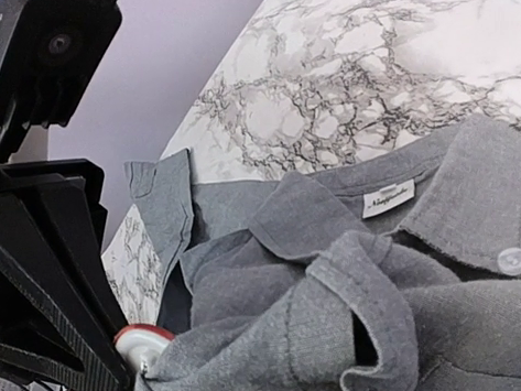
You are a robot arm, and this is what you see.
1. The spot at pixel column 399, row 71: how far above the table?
About 0.0cm
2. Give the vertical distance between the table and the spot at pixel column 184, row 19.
About 6.7cm
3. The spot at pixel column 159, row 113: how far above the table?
About 1.8cm
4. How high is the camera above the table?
About 19.2cm
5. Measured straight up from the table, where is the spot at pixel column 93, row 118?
About 10.7cm
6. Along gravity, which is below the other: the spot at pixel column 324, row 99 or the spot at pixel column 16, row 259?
The spot at pixel column 324, row 99
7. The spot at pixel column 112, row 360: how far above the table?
About 14.6cm
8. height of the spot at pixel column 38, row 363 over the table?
About 15.9cm
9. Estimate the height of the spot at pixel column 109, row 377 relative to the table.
About 14.5cm
